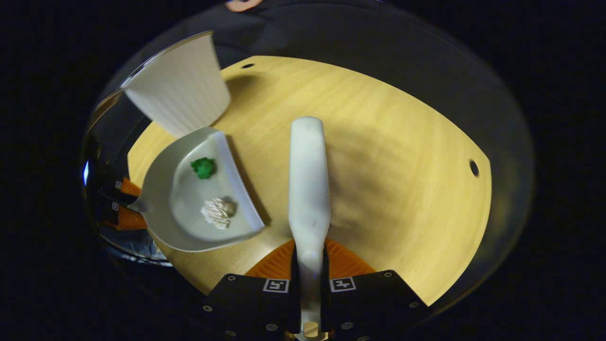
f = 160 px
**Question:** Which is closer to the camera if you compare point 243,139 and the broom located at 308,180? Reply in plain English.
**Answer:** Of point 243,139 and the broom located at 308,180, nearest the camera position is the broom located at 308,180.

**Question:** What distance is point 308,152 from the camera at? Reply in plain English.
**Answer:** Judging by eye, point 308,152 is 0.123 m from the camera.

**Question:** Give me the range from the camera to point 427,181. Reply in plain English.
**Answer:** Looking through the camera, point 427,181 is about 0.190 m away.

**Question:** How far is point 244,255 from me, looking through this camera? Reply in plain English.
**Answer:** Looking through the camera, point 244,255 is about 0.163 m away.

